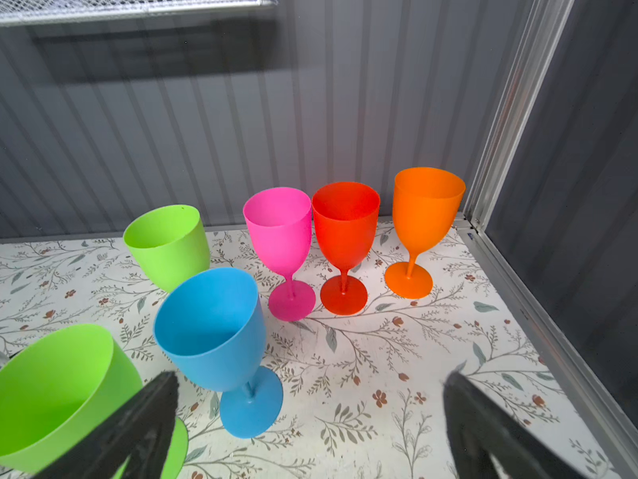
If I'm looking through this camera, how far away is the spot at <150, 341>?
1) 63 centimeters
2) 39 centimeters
2)
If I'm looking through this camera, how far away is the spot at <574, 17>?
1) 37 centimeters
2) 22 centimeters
1)
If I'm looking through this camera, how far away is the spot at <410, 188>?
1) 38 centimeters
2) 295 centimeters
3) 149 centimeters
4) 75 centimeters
1)
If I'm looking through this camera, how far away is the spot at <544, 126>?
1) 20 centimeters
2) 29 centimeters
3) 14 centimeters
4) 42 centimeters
4)
